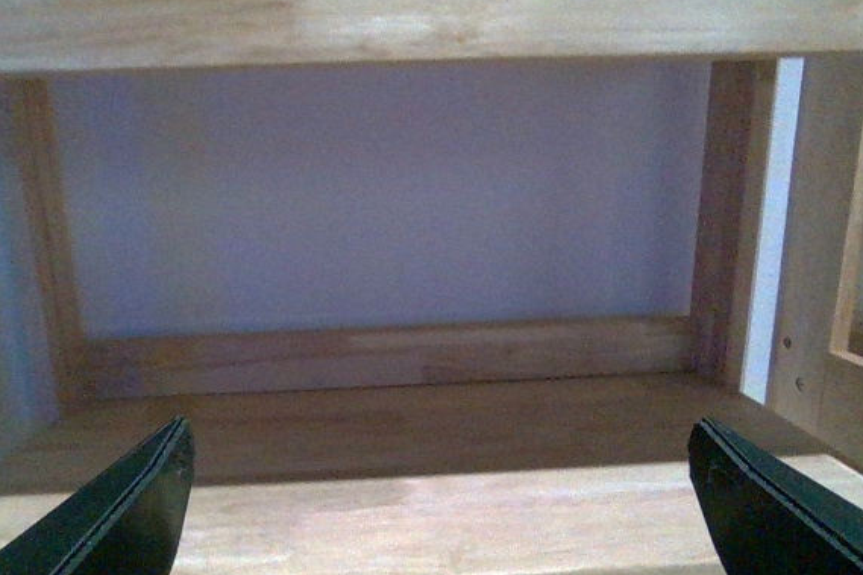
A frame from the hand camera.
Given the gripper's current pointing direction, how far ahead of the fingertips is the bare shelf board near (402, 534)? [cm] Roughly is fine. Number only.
18

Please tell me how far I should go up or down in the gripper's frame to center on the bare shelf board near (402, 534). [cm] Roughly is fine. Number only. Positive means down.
24

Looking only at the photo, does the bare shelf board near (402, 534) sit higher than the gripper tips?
no

